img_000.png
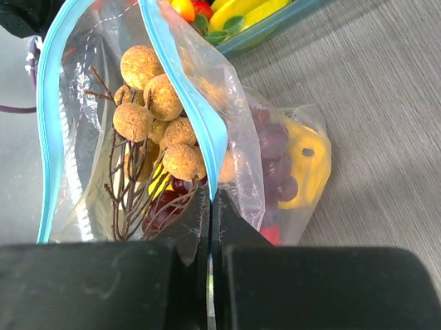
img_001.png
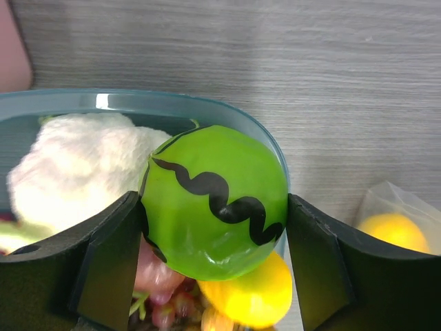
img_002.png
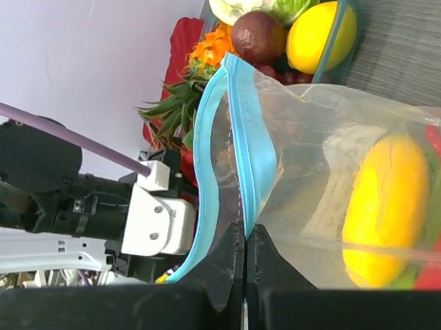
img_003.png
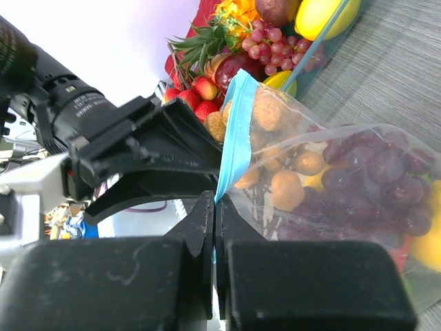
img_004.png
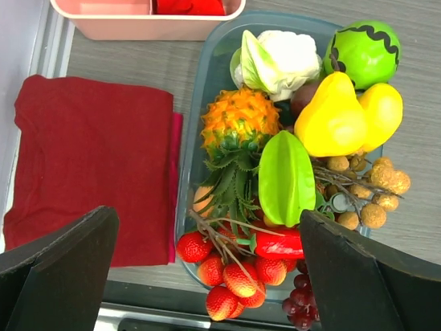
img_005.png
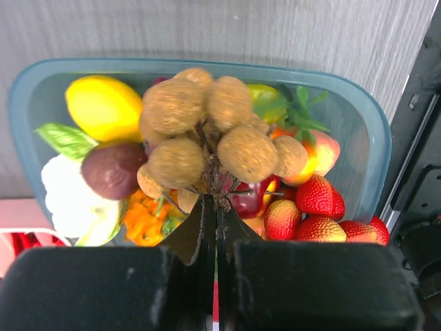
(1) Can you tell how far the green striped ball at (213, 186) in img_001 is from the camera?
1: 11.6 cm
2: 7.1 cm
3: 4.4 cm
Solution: 1
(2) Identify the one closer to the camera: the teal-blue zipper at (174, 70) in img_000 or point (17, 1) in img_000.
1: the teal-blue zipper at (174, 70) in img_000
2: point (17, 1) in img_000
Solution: 1
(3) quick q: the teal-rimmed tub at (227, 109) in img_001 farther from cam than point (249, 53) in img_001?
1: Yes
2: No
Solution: 2
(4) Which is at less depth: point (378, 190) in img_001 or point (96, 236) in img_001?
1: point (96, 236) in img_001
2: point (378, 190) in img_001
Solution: 1
